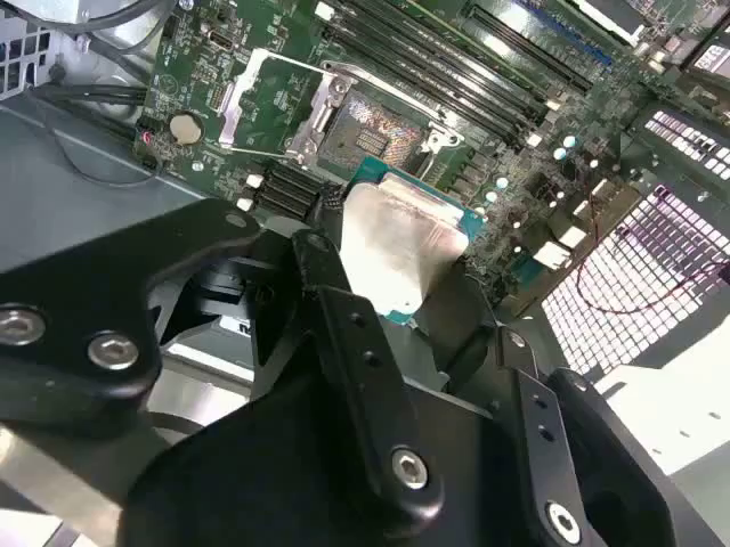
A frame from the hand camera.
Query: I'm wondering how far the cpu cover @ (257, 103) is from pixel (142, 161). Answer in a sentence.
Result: The distance from pixel (142, 161) to the cpu cover @ (257, 103) is 9.3 centimetres.
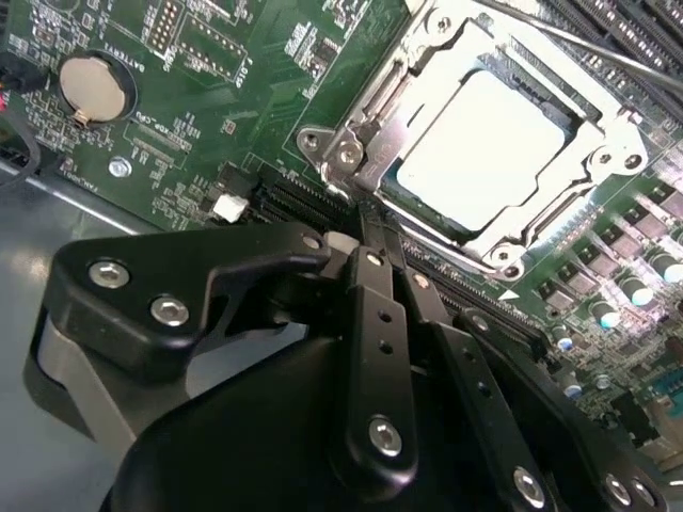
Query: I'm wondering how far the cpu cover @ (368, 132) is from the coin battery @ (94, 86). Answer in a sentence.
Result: The distance from the coin battery @ (94, 86) to the cpu cover @ (368, 132) is 8.7 centimetres.
